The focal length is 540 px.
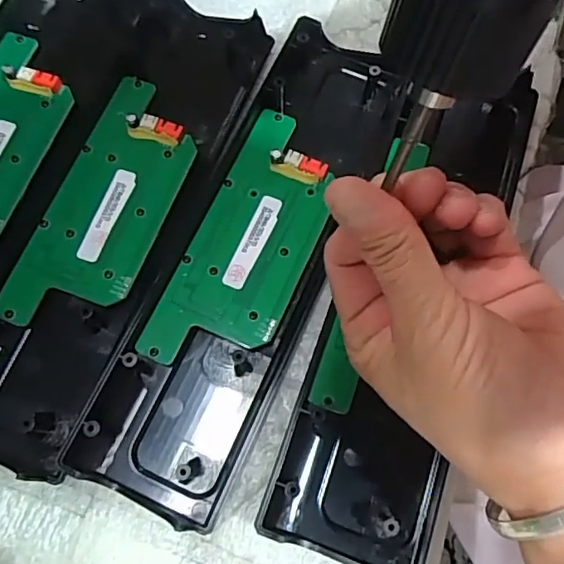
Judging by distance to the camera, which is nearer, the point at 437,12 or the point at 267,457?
the point at 437,12

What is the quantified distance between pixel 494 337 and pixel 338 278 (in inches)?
2.27

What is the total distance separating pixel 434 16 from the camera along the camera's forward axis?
0.109m

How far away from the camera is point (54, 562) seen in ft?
0.733

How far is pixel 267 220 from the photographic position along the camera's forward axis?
259mm

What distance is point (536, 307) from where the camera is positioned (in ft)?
0.590

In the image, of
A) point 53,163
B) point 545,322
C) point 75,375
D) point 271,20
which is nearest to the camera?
point 545,322

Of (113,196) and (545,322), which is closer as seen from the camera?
(545,322)

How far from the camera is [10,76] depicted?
10.89 inches

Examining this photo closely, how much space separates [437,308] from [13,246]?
20.0cm

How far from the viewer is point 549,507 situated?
149 millimetres

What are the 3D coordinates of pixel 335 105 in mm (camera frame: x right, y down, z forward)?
(29, -97, 292)

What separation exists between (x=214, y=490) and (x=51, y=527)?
71 mm

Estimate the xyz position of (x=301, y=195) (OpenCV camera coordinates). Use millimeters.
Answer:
(10, -43, 263)

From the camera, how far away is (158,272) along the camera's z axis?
251 mm

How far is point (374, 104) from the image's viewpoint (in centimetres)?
28.7

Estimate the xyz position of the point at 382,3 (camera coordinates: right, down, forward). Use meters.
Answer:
(0.059, -0.162, 0.310)

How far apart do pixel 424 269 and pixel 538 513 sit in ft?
0.249

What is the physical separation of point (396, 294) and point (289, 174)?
127mm

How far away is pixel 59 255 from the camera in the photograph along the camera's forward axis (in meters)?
0.252

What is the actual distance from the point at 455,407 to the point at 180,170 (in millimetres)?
177

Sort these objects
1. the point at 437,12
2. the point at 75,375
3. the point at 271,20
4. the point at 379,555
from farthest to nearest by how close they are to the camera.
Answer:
the point at 271,20 > the point at 75,375 > the point at 379,555 > the point at 437,12

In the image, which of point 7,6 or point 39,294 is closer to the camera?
point 39,294
